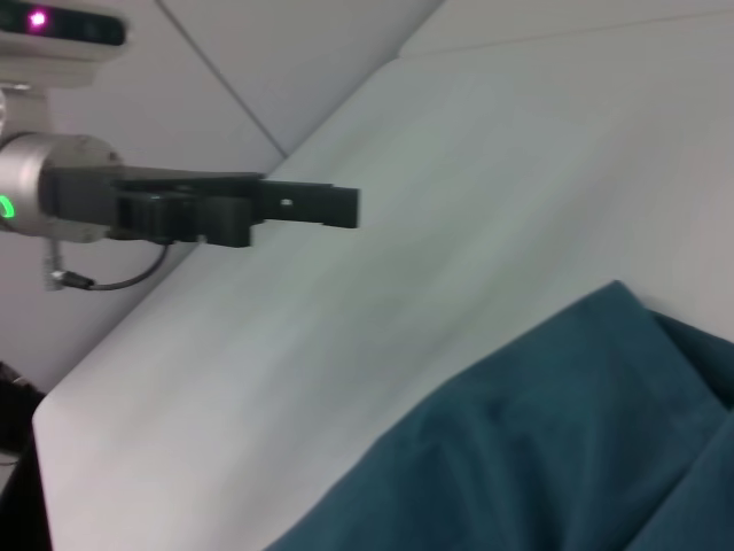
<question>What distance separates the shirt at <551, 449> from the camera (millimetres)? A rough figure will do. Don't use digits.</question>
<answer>Two hundred ninety-eight millimetres.</answer>
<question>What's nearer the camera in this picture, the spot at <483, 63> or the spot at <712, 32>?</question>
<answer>The spot at <712, 32>.</answer>
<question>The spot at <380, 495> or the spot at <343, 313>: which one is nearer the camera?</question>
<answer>The spot at <380, 495>.</answer>
